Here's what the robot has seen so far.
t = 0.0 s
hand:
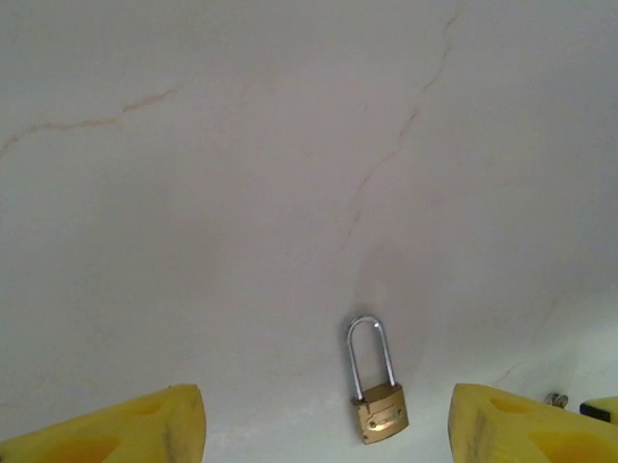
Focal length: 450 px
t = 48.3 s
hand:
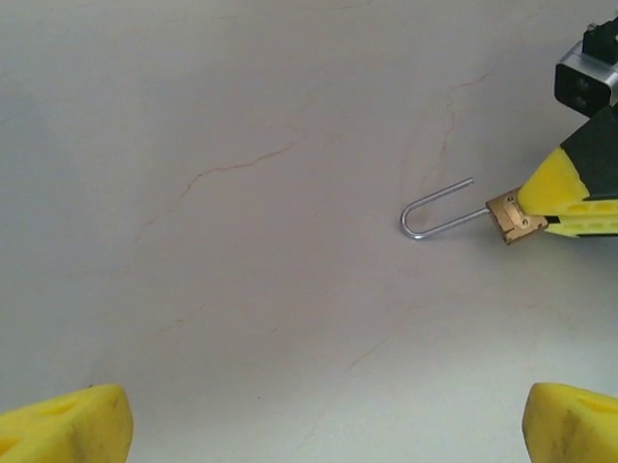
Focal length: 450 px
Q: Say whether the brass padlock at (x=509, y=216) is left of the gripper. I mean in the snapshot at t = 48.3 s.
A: no
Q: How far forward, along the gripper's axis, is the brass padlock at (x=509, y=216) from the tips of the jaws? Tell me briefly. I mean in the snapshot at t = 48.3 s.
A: 18.2cm from the fingertips.
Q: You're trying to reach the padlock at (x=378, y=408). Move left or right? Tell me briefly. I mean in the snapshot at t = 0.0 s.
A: That's right.
